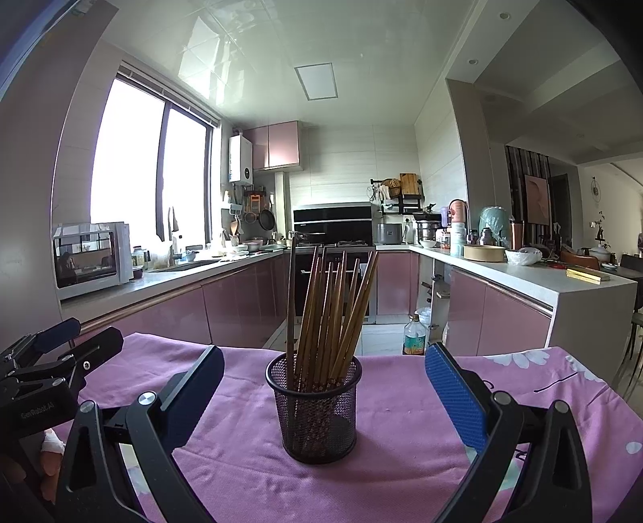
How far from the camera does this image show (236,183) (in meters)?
2.364

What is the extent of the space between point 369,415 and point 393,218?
264.6cm

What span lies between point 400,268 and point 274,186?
1.745m

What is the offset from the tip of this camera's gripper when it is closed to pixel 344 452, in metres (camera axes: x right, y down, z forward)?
(0.020, 0.134, 0.069)

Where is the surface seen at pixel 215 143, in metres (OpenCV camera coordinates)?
(-1.093, -1.367, 2.061)

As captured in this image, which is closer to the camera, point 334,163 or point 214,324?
point 214,324

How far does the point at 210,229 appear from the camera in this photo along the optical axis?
7.253 ft

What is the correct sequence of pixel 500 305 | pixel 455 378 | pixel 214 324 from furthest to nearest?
pixel 214 324, pixel 500 305, pixel 455 378

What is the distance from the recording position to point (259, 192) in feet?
8.871

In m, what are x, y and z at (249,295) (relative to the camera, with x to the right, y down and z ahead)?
(-0.498, 0.115, 1.617)

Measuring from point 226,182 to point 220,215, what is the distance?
0.368 meters

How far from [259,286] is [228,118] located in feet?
6.118

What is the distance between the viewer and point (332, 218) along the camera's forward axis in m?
2.659

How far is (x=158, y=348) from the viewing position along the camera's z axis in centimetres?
41.1

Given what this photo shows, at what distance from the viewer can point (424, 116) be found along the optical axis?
2001 mm

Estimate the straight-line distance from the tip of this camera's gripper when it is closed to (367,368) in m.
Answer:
0.255

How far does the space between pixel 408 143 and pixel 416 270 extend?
1587 millimetres

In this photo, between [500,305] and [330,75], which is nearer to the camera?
[500,305]

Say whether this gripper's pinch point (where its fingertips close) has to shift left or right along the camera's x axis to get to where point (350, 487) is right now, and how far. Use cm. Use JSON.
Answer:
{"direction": "right", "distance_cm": 2.3}

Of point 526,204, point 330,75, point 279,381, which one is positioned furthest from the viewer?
point 526,204

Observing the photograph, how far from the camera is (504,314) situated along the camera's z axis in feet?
2.152

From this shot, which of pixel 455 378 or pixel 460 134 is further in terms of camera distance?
pixel 460 134

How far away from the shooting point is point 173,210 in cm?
133.6

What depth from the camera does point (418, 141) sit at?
2.407 metres

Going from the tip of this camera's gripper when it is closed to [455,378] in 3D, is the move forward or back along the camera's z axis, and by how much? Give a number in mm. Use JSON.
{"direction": "back", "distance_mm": 49}

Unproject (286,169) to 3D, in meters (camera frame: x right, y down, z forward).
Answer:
(-0.424, -1.251, 2.642)

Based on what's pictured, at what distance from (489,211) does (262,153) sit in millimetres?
2354
